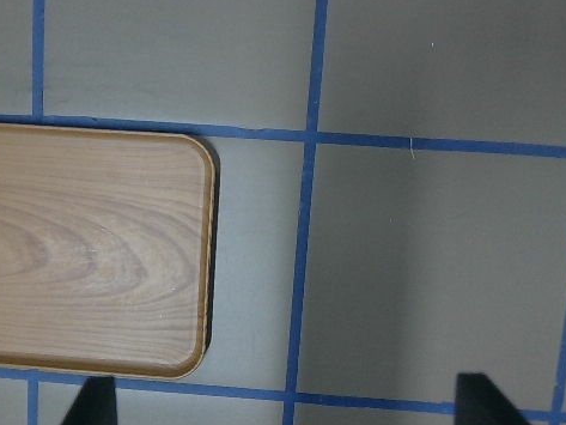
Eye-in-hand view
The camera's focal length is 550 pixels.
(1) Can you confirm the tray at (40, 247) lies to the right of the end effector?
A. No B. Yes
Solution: A
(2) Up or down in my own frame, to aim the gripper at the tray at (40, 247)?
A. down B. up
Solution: A
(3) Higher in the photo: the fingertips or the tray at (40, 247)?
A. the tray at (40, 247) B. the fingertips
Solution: A
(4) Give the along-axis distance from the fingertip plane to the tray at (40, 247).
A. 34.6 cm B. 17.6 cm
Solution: A
